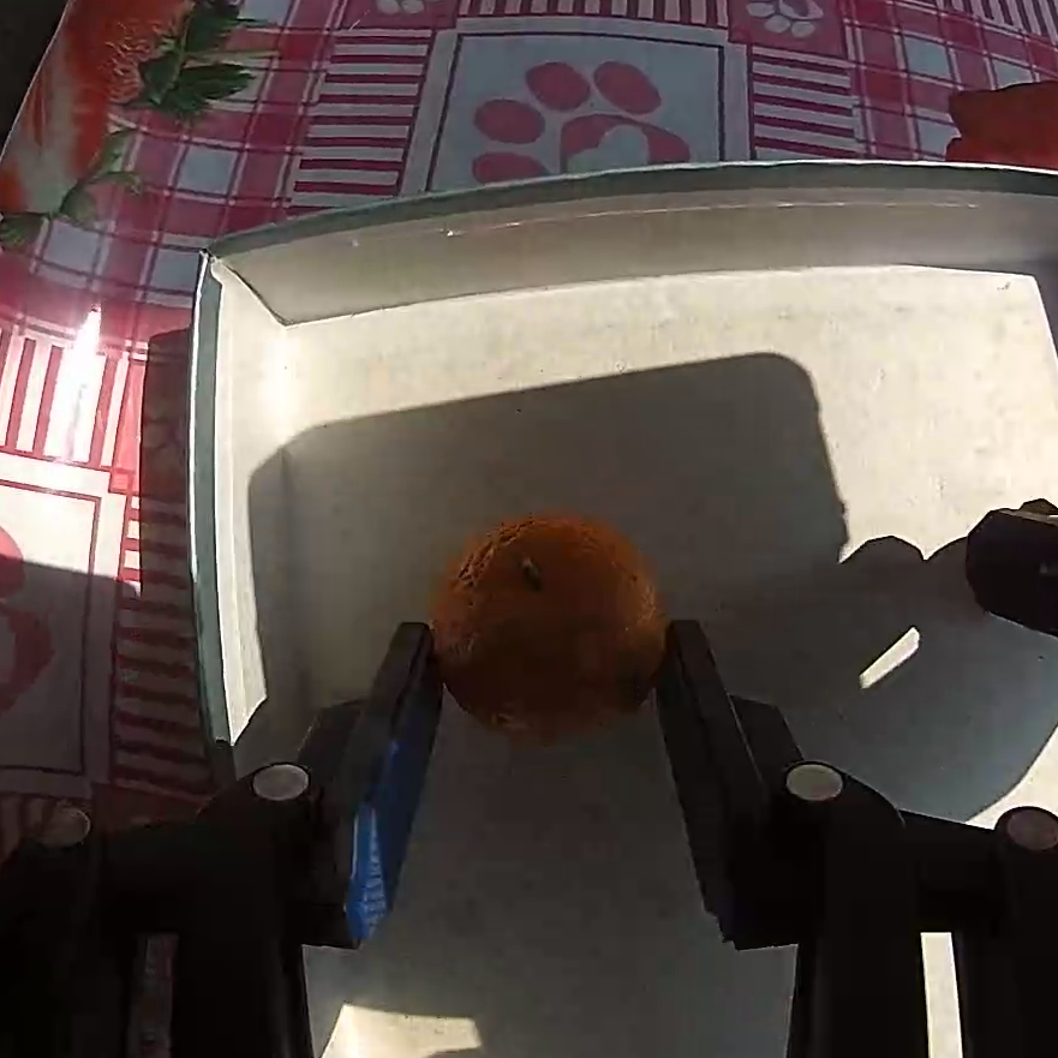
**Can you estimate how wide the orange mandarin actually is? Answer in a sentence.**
The breadth of the orange mandarin is about 0.035 m.

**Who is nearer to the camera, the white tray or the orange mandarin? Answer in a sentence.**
Of the white tray and the orange mandarin, the camera is closer to the orange mandarin.

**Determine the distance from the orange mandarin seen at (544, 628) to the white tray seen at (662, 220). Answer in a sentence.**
The vector from the orange mandarin to the white tray has a length of 0.073 m.

